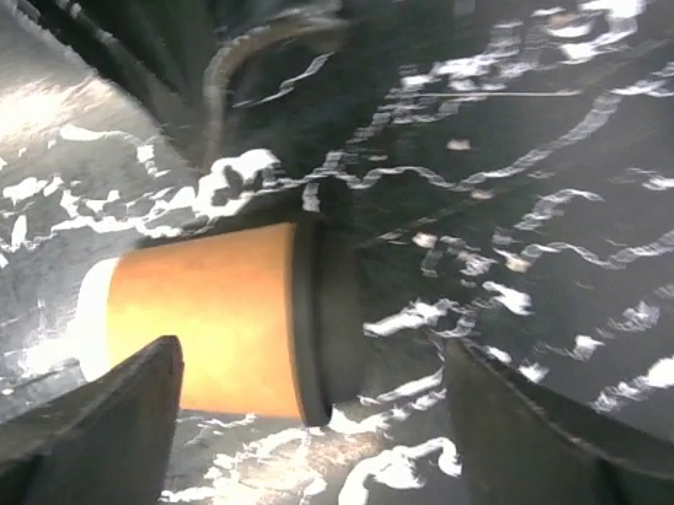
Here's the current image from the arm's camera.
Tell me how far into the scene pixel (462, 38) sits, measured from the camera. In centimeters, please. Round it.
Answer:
28 centimeters
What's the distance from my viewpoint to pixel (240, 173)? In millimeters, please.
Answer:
275 millimeters
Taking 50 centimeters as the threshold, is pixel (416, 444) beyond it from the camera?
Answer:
no
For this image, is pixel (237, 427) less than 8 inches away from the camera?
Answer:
no
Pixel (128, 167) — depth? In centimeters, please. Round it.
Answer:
27 centimeters
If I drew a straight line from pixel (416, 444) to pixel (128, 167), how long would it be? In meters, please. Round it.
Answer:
0.20 meters
